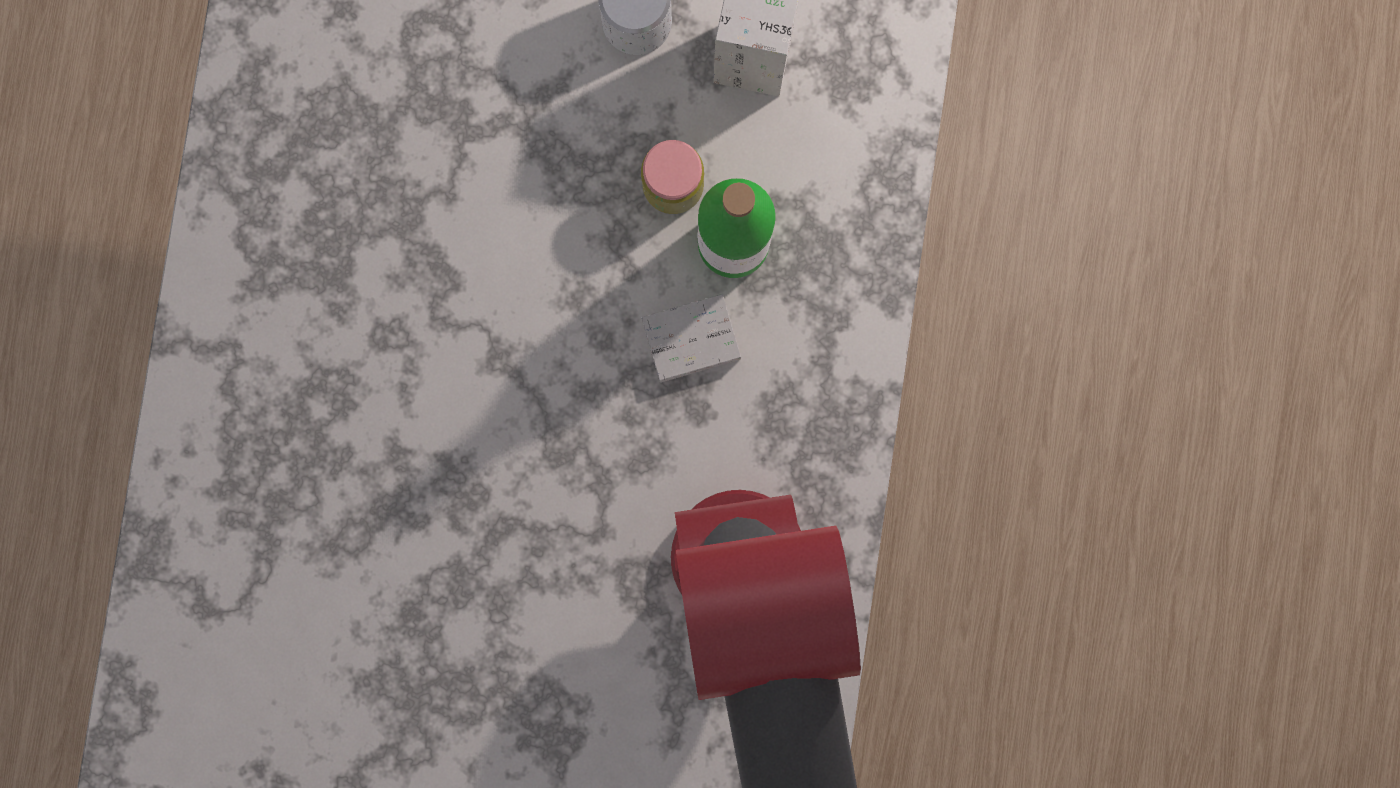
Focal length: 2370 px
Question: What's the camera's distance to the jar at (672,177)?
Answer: approx. 7.9 ft

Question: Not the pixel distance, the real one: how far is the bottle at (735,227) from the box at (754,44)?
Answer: approx. 0.6 ft

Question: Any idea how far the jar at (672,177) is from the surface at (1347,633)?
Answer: approx. 4.7 ft

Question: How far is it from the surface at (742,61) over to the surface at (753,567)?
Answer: approx. 2.8 ft

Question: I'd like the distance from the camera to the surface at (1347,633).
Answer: approx. 11.0 ft

